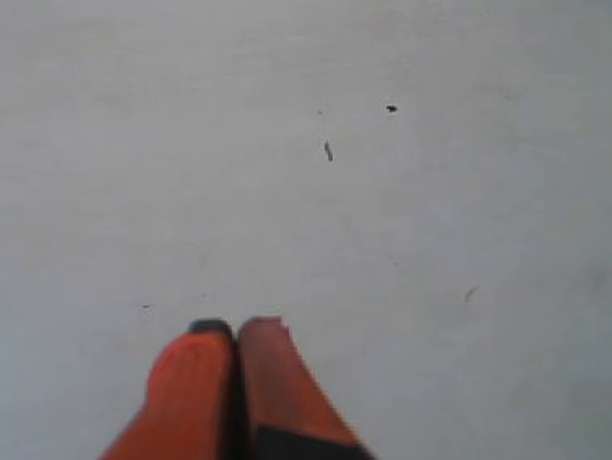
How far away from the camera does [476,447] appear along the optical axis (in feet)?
1.042

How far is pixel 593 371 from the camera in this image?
0.331 m

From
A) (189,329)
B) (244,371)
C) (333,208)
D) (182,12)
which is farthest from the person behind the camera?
(182,12)

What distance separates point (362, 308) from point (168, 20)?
159 millimetres

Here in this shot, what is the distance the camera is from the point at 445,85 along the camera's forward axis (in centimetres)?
36.6

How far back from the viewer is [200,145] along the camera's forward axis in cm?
34.6

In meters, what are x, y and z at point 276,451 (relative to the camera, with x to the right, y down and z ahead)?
(-0.003, 0.022, 0.084)

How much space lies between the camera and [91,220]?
1.084ft

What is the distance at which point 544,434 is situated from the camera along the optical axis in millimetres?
322

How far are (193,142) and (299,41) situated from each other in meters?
0.071

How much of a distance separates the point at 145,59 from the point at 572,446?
9.31 inches

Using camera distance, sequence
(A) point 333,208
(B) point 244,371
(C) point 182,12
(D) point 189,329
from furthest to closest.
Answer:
(C) point 182,12
(A) point 333,208
(D) point 189,329
(B) point 244,371

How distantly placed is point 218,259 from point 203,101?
7.4 centimetres

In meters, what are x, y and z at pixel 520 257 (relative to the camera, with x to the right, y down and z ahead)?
(0.088, 0.011, 0.344)

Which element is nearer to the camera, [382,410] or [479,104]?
[382,410]

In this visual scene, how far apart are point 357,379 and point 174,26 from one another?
17.8 cm

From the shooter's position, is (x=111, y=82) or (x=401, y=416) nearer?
(x=401, y=416)

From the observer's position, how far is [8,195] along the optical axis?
1.083 feet

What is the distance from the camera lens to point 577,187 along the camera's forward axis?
1.168 feet

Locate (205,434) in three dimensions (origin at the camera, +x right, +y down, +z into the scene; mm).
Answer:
(-11, 21, 85)

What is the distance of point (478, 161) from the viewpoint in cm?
35.6

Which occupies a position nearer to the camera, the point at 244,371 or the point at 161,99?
the point at 244,371

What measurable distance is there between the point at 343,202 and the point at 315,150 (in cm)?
2.7
